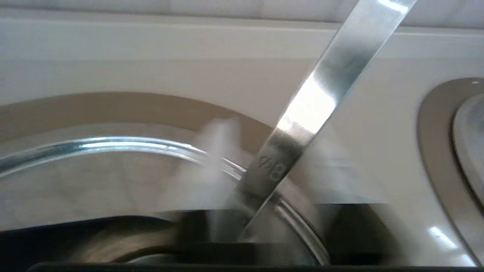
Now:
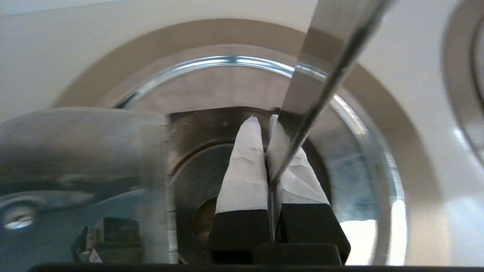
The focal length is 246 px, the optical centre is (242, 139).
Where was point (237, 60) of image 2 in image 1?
[140, 148]
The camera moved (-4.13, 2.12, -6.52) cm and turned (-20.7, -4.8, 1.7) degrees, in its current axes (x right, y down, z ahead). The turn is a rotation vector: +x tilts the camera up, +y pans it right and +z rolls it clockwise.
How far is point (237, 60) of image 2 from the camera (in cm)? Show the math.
Match in image 1: (140, 148)
Lens distortion: small
With the camera's turn undone = (140, 148) rotated by (20.7, 4.8, -1.7) degrees = (158, 60)
Parallax in x = 158 - 237 = -79 px
Pixels from centre = 158 - 242 = -84 px
Depth = (focal length * move right - pixels from centre * move ahead) / parallax = (246 * (-4.13) - (-84) * (-6.52)) / (-79) = (-1015.98 - 547.68) / (-79) = -1563.66 / (-79) = 19.8 cm
